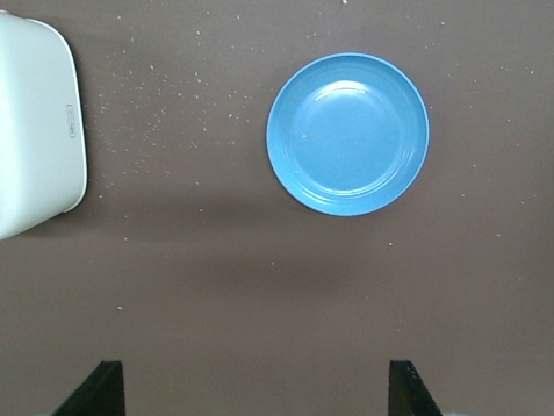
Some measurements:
Looking at the blue plate located at (347, 134) and the white toaster located at (22, 124), what sits nearer the lens is the white toaster.
From the white toaster located at (22, 124) to the point at (259, 192) it is 278 mm.
Looking through the camera, the point at (87, 22) is about 536 mm away.
The point at (309, 121) lies at roughly 556 mm from the camera.
The point at (5, 322) appears at a camera distance of 632 mm.
